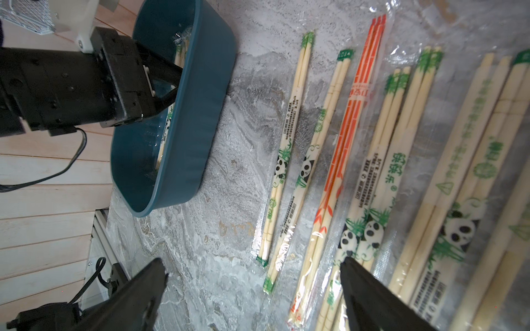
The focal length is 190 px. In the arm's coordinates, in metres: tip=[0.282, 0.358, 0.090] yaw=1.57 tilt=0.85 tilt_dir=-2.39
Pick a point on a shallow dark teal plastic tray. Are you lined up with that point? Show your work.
Shallow dark teal plastic tray: pixel (203, 69)
Where the gripper would land if lowered vertically: (310, 239)
Error right in the picture ~ -0.083 m
Error up in the picture ~ 0.145 m
Picture right, in the arm's axes = (cos(yaw), sin(yaw)) = (cos(1.57), sin(1.57)) = (0.001, 1.000)
Picture up, in the arm's axes = (-sin(yaw), cos(yaw)) = (-1.000, 0.001)
Move = error right * picture right + error up * picture up = -0.083 * (0.001, 1.000) + 0.145 * (-1.000, 0.001) = (-0.145, -0.083) m
Goal = tip + move = (0.282, 0.358) + (-0.145, -0.083) = (0.137, 0.275) m
Length of the move = sqrt((-0.145)**2 + (-0.083)**2) = 0.167 m
Lined up (within 0.02 m)? 0.167 >= 0.02, so no
